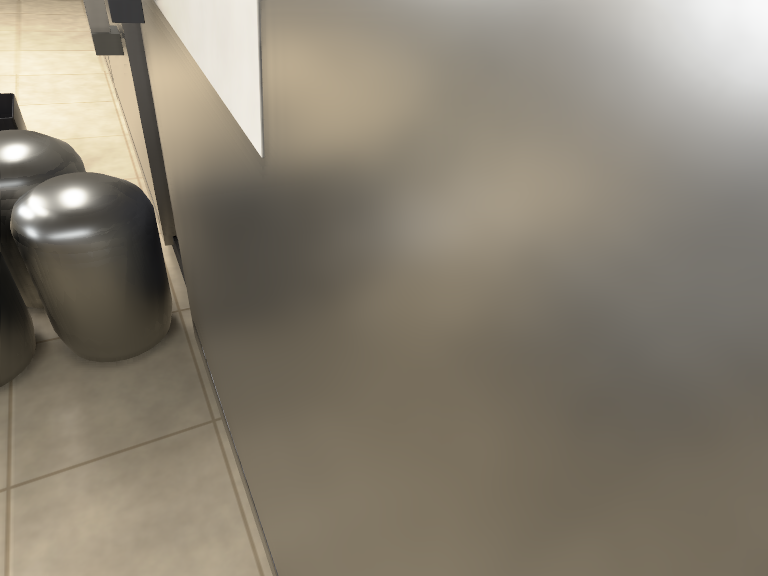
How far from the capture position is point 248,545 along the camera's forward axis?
1.471 meters

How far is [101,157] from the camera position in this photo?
306.6 centimetres

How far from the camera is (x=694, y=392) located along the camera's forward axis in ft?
0.491

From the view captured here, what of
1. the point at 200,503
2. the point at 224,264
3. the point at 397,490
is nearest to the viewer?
the point at 397,490

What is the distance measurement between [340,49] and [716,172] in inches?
9.53

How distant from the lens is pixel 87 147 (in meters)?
3.137

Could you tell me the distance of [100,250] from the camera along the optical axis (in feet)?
5.162

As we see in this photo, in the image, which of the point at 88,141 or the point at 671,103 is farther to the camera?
the point at 88,141

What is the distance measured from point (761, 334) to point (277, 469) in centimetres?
86.3

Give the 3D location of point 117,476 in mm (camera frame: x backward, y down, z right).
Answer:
(-1574, 614, -868)

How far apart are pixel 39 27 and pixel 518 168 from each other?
6.257 meters

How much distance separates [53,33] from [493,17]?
6032mm

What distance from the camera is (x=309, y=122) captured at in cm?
37.8

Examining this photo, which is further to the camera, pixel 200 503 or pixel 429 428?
pixel 200 503

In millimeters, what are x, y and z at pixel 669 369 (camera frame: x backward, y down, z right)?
(-155, 26, 92)

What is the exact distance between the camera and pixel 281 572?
1.157 m

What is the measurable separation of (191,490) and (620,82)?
1742 millimetres

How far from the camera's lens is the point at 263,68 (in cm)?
44.7

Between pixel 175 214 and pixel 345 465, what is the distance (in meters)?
1.272

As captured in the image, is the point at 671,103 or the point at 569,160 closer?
the point at 671,103

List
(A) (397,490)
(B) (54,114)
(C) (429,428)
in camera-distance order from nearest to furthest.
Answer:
(C) (429,428) → (A) (397,490) → (B) (54,114)

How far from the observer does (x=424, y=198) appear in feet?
0.848

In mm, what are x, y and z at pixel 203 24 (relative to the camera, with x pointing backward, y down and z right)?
(-607, -331, -227)
